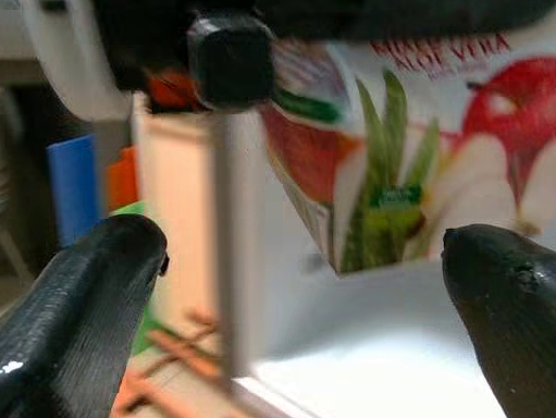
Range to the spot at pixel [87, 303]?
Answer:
2.6 in.
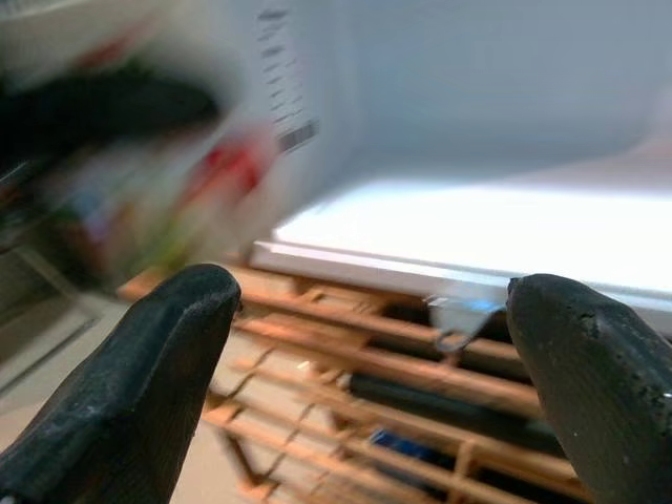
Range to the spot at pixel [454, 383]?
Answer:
10.5 in.
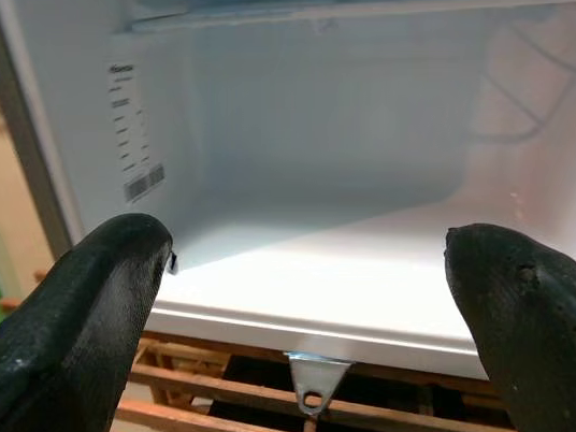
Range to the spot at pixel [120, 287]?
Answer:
3.0 in.
